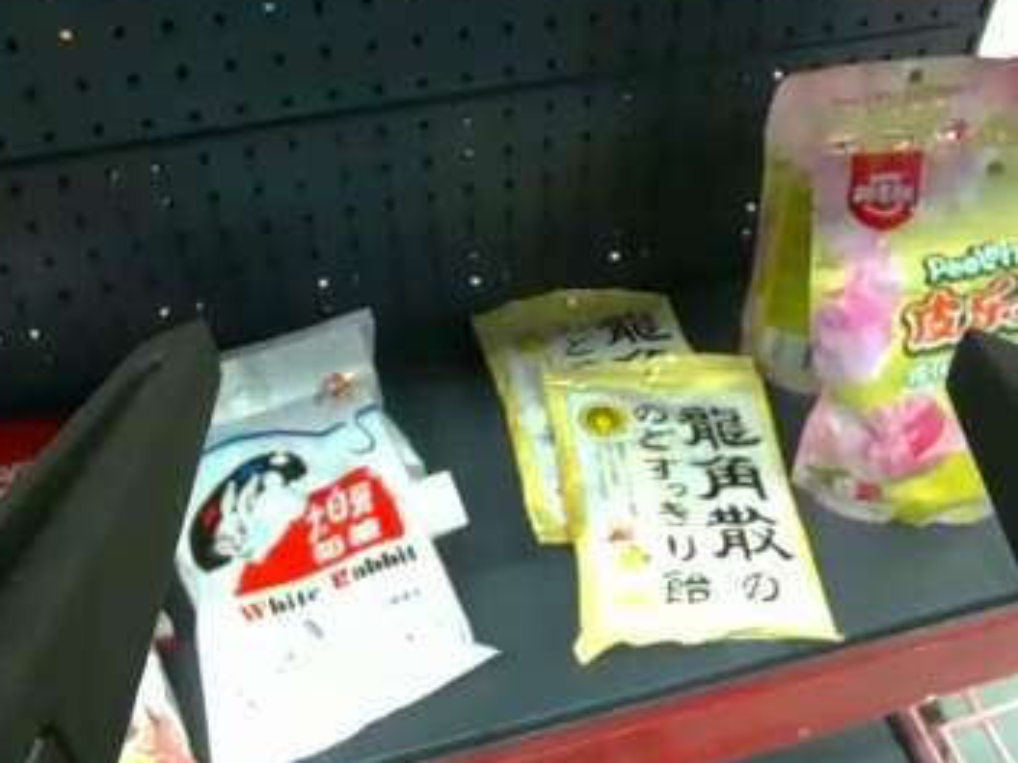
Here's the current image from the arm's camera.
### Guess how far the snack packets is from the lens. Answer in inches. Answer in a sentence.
From the viewpoint of this photo, the snack packets is 20.7 inches away.

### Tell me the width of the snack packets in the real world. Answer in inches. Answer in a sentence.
The snack packets is roughly 4.8 inches across.

